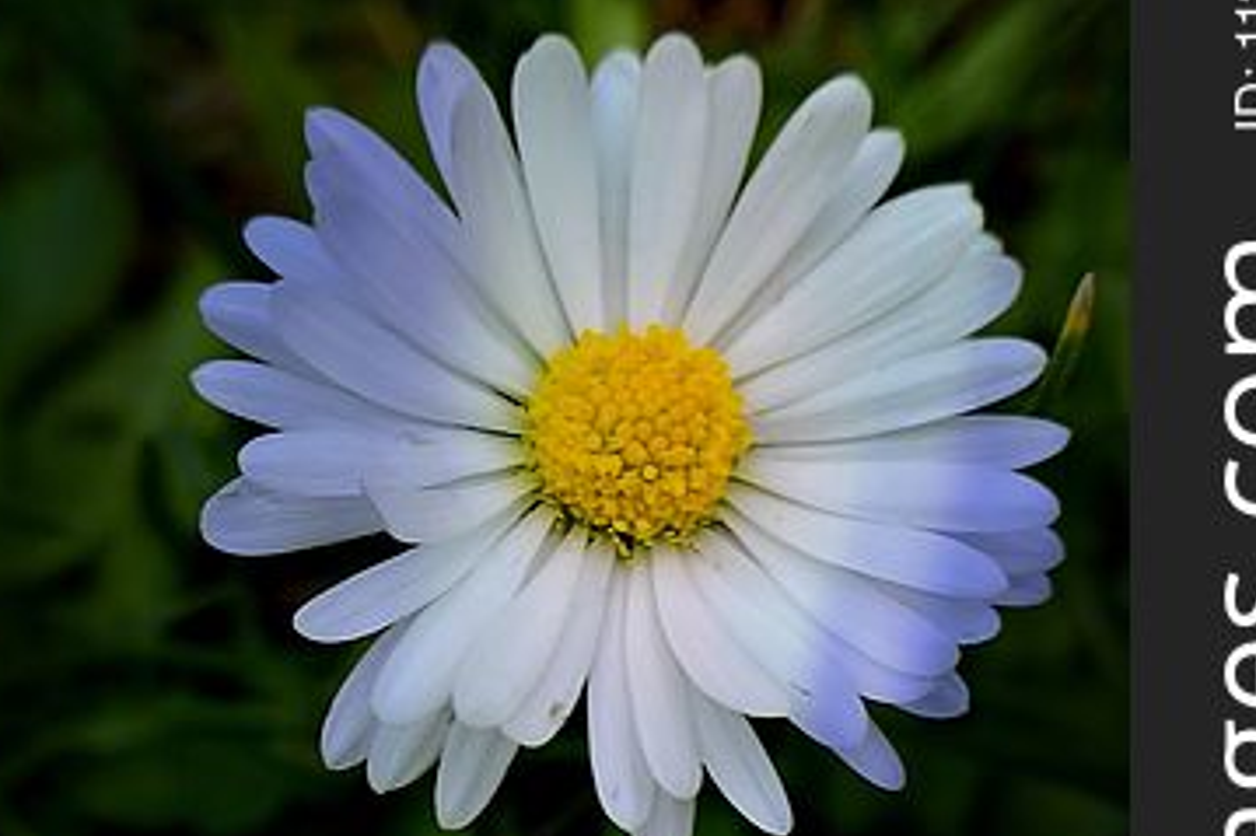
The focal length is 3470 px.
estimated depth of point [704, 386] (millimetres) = 107
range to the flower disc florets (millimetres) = 105
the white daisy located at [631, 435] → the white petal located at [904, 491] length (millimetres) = 8
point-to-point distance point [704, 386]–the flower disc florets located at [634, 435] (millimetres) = 3
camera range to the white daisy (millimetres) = 105
